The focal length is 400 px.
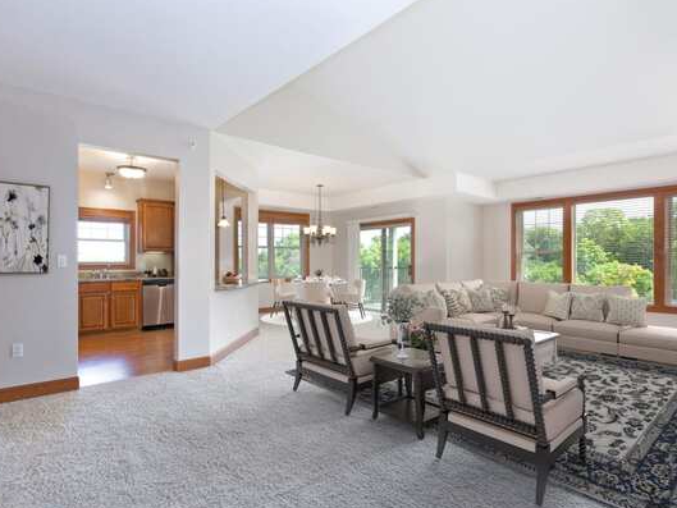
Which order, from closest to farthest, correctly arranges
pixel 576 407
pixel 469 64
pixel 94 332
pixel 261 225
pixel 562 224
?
pixel 576 407
pixel 469 64
pixel 94 332
pixel 562 224
pixel 261 225

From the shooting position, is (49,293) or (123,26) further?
(49,293)

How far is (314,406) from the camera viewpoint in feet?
11.0

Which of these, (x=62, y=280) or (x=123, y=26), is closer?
(x=123, y=26)

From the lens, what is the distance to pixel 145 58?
3.10 metres

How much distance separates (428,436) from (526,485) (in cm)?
72

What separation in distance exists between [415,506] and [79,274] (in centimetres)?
657

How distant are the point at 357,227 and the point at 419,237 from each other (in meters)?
1.91

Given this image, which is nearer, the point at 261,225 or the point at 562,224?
the point at 562,224

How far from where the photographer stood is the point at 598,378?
4.12m

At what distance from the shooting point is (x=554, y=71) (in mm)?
4517

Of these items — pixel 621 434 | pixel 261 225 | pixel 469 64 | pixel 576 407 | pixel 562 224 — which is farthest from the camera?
pixel 261 225

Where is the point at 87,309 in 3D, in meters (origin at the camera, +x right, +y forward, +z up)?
(-3.82, 6.09, -0.84)

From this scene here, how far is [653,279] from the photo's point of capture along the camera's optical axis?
637 centimetres

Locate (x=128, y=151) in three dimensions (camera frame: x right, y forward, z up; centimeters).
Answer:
(-213, 409, 104)

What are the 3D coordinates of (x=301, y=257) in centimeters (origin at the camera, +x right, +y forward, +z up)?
(-92, 994, -10)

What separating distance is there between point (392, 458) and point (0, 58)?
4.07 metres

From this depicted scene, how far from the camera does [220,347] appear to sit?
16.1ft

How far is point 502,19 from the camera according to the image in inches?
159

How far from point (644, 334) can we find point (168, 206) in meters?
7.33

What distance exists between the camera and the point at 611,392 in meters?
3.72

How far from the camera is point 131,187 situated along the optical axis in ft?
23.2

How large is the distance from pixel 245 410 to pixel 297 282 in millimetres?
4729
